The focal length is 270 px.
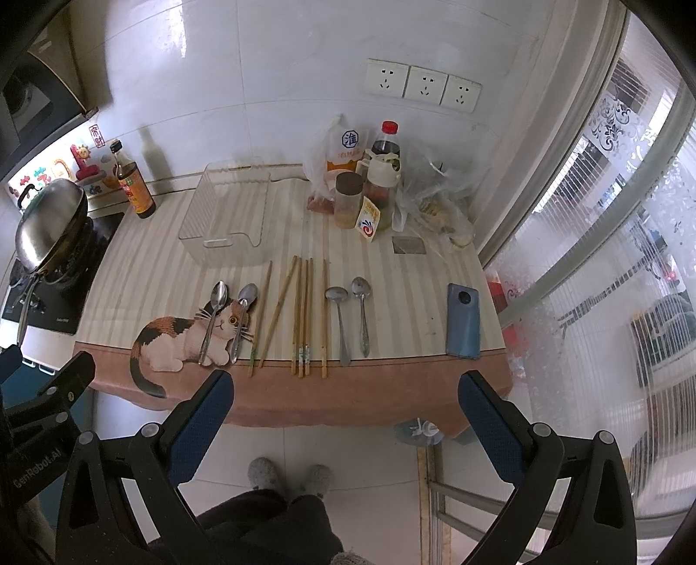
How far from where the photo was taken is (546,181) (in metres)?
0.425

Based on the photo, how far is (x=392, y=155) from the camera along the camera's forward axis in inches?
17.74

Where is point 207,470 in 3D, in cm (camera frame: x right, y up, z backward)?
(-63.0, -79.1, -89.7)

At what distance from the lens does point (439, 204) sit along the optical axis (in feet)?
1.858

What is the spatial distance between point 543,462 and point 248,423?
20.24 inches

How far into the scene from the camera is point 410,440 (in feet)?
2.972

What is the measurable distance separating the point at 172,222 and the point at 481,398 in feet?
2.390

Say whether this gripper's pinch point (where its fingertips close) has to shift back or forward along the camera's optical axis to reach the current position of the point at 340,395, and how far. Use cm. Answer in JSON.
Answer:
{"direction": "forward", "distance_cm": 28.7}

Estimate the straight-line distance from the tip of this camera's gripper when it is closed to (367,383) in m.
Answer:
0.321

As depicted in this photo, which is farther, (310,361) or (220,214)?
(220,214)

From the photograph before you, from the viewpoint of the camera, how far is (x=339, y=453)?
100.9 cm

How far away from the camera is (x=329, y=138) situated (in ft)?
1.644

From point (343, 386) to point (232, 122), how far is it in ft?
2.036

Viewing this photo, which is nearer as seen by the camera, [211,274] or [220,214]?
[211,274]

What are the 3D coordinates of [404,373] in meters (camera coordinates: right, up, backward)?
(0.099, -0.135, -0.442)

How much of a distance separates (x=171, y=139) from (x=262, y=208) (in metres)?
0.328

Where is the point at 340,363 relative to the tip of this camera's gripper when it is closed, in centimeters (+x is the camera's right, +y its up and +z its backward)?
(-1.2, -7.9, -31.3)

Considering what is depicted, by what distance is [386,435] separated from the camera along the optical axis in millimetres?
1066

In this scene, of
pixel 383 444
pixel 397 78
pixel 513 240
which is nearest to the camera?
pixel 397 78

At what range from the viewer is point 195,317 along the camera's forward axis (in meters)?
0.455

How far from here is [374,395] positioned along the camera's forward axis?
0.421 metres

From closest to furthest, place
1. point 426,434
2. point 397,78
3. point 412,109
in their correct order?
1. point 397,78
2. point 412,109
3. point 426,434

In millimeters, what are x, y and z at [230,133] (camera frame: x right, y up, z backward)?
(-282, 392, -520)

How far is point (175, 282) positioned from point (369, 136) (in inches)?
21.84

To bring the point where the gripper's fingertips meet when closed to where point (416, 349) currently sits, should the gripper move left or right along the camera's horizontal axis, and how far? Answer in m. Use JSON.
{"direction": "right", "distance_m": 0.124}

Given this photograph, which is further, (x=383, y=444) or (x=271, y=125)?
(x=383, y=444)

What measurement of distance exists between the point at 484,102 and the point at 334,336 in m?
0.635
